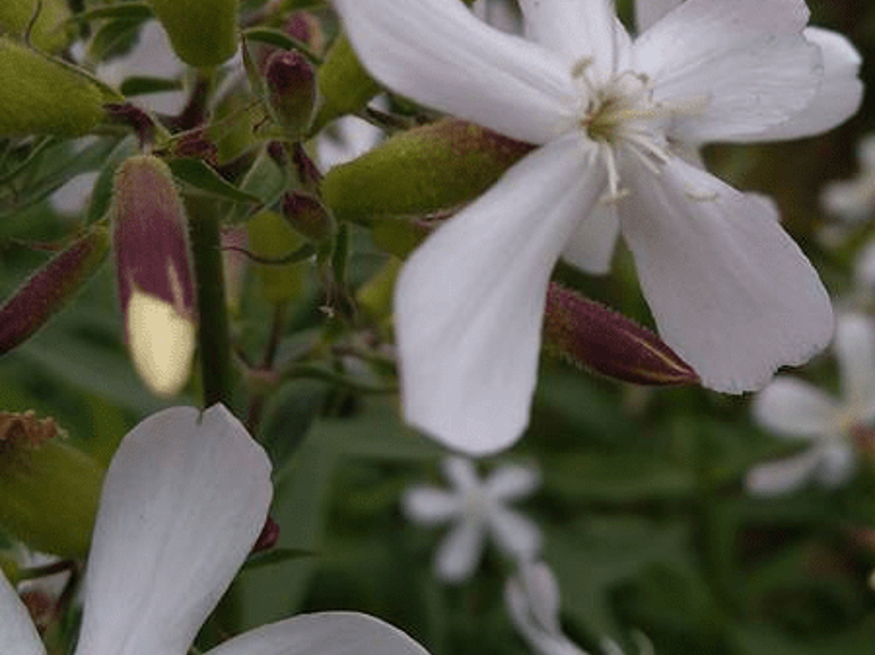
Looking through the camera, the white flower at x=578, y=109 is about 6 inches away.
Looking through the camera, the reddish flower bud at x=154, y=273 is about 6 inches away.
